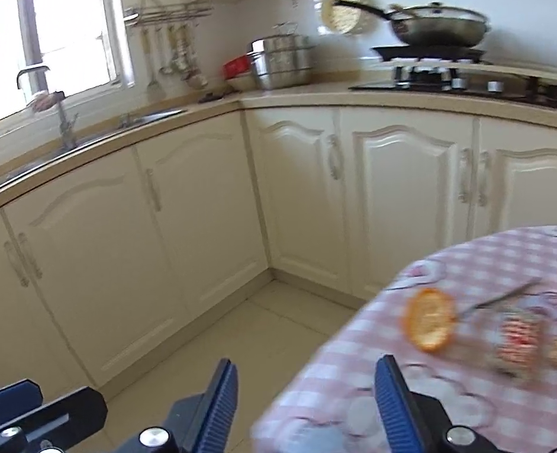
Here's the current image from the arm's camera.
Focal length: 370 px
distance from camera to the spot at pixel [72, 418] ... 11 centimeters
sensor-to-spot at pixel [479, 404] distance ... 17 centimeters
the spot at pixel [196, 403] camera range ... 9 centimeters
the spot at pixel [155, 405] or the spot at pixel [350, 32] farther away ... The spot at pixel [350, 32]
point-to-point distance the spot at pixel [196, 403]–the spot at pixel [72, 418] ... 6 centimeters
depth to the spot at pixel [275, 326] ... 132 centimeters
